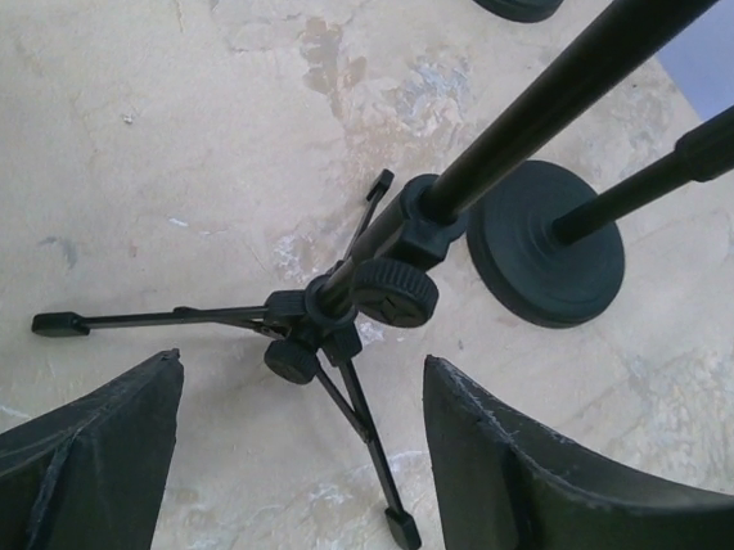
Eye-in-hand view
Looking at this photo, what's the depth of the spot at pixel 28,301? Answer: Approx. 23.8 centimeters
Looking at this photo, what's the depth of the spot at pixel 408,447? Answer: Approx. 28.3 centimeters
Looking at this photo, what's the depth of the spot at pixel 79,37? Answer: Approx. 28.8 centimeters
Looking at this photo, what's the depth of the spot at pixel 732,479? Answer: Approx. 35.7 centimeters
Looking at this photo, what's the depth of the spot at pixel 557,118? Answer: Approx. 10.0 centimeters
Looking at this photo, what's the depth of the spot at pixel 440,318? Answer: Approx. 31.5 centimeters
